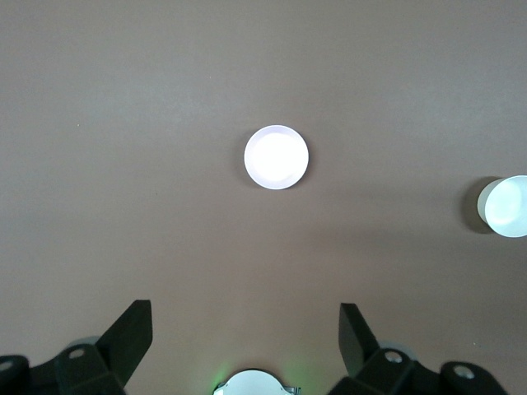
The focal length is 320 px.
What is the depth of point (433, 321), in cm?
68.6
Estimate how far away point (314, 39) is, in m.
0.598
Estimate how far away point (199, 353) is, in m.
0.724
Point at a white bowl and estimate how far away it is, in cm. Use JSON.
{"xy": [506, 206], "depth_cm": 61.5}
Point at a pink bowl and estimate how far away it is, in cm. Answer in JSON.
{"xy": [275, 157], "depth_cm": 63.7}
